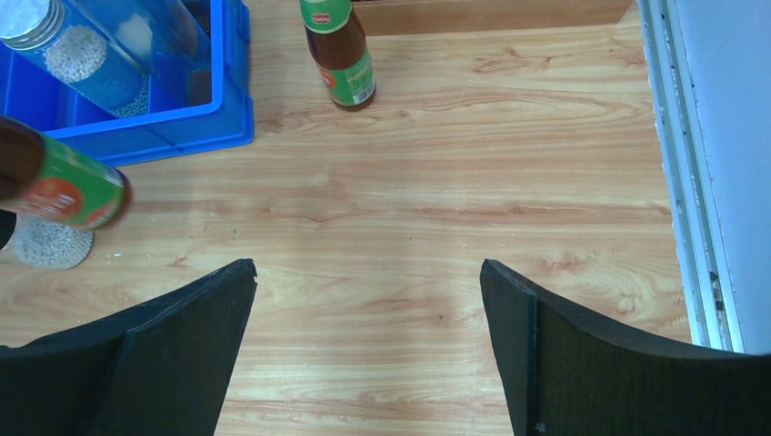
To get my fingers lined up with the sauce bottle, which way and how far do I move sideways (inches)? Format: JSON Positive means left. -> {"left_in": 7.7}
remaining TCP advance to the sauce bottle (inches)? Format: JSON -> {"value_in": 3.5}
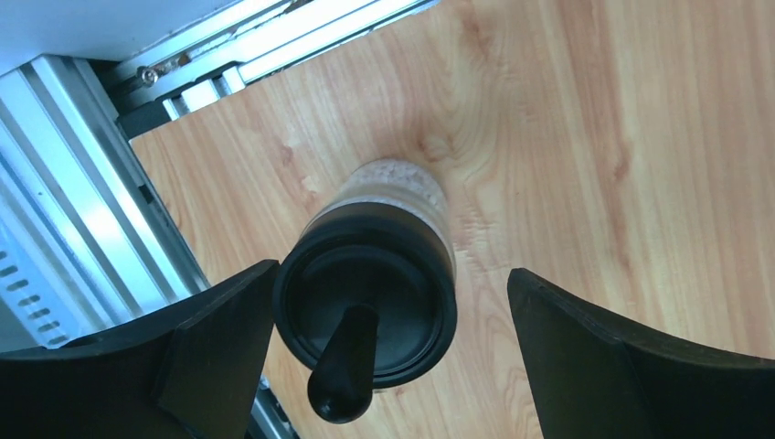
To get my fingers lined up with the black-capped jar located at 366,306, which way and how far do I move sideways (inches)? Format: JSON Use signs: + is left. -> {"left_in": 0.3}
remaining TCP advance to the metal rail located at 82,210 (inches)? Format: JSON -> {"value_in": 3.1}
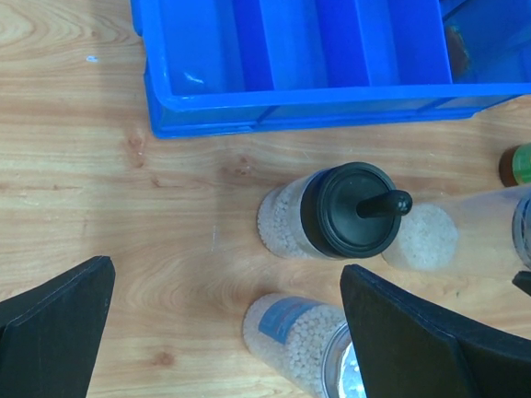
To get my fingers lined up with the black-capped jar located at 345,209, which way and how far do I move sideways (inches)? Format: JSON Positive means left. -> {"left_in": -2.8}
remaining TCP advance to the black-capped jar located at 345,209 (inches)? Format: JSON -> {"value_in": 3.2}
